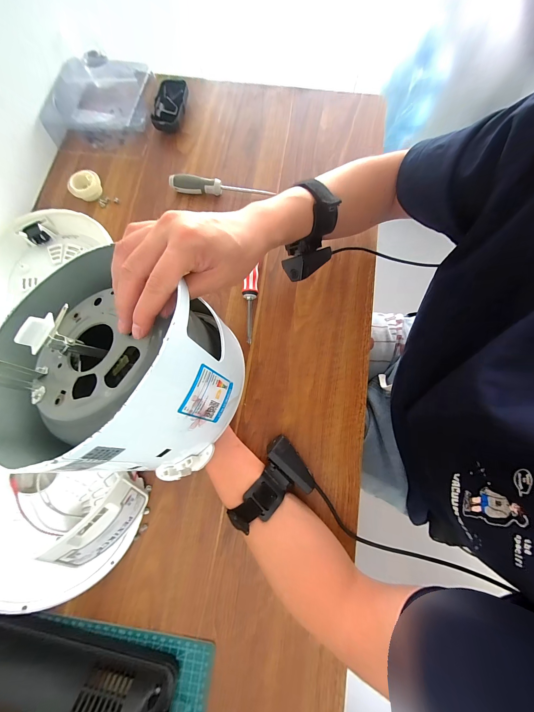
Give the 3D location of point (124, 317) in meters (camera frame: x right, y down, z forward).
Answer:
(-0.118, -0.033, 0.211)

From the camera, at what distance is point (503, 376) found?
0.639ft

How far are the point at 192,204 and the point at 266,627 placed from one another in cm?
63.1

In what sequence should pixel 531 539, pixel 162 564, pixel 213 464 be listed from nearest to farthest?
pixel 531 539, pixel 213 464, pixel 162 564

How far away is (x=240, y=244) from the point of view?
0.716 feet

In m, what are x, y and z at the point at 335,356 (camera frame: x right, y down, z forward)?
(0.104, -0.002, 0.384)

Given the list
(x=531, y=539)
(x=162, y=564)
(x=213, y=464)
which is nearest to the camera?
(x=531, y=539)

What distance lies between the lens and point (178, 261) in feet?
0.618

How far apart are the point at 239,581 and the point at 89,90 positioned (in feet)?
2.918

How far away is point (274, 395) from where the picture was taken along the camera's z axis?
36.9 centimetres

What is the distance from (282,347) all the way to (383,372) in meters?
0.228

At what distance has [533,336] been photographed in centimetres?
18.4

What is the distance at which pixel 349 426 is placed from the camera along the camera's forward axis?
0.361 m

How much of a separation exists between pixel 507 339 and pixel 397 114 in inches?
52.96

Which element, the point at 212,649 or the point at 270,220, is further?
the point at 212,649

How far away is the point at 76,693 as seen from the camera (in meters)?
0.280

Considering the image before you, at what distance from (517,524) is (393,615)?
14.2 centimetres

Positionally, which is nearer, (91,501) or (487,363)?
(487,363)

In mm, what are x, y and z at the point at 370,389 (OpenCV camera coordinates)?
(196, 60, 484)

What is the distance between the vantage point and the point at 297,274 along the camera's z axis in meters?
0.312

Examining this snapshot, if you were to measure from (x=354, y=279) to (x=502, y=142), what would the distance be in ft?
0.713

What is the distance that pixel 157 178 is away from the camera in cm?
47.0
